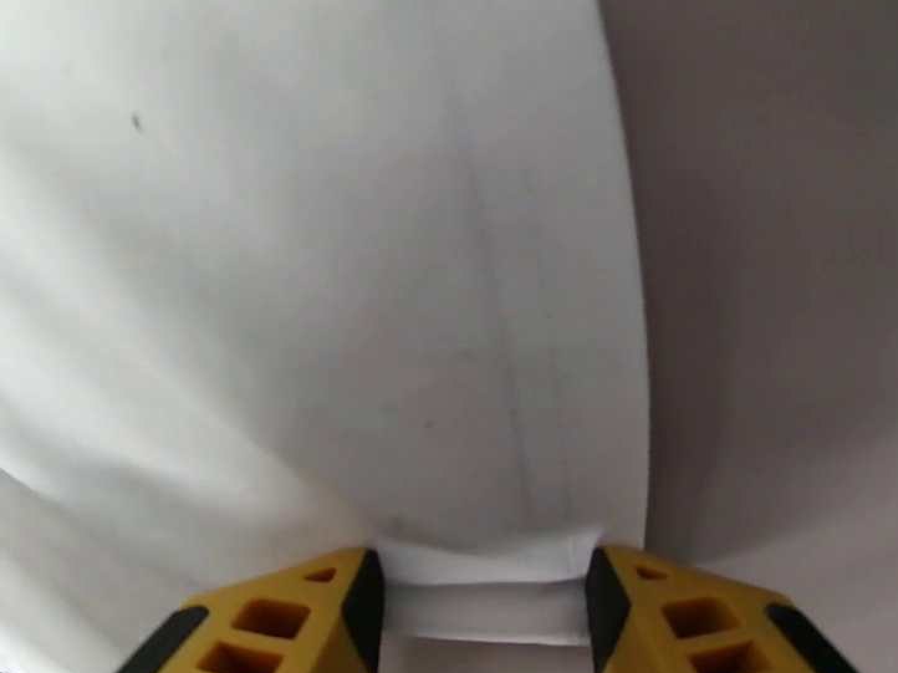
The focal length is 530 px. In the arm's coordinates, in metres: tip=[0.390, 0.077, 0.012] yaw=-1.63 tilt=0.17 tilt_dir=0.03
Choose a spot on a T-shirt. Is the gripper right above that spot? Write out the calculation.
T-shirt: pixel (373, 241)
Spot straight below the gripper: (508, 574)
Error right in the image: about -0.019 m
Error up in the image: about 0.062 m
Image right, in the arm's axes = (cos(yaw), sin(yaw)) = (cos(-1.63), sin(-1.63)) = (-0.059, -0.998)
Image up, in the arm's axes = (-sin(yaw), cos(yaw)) = (0.998, -0.059)
Move = error right * image right + error up * image up = -0.019 * (-0.059, -0.998) + 0.062 * (0.998, -0.059) = (0.063, 0.015) m
Goal = tip + move = (0.390, 0.077) + (0.063, 0.015) = (0.453, 0.092) m
Distance to move = sqrt(0.063^2 + 0.015^2) = 0.065 m
Lined up (within 0.02 m)? 0.065 >= 0.02, so no
